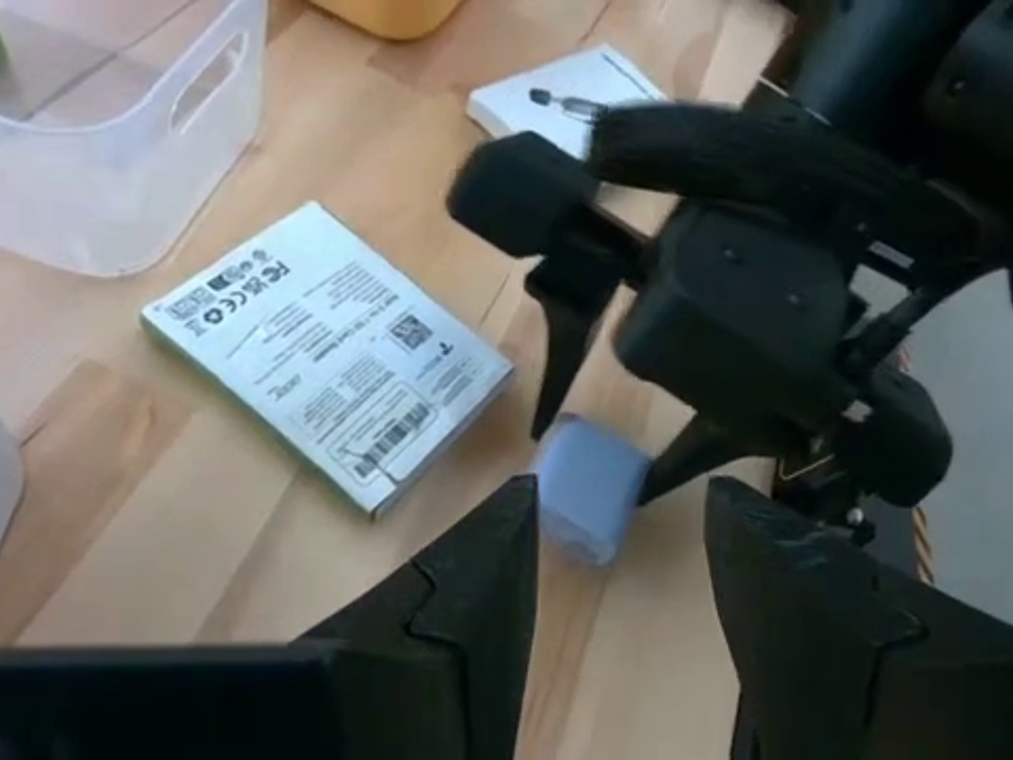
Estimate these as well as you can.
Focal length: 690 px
> Whats the length of the white printed packet
[inches] Leave out the unit.
4.5
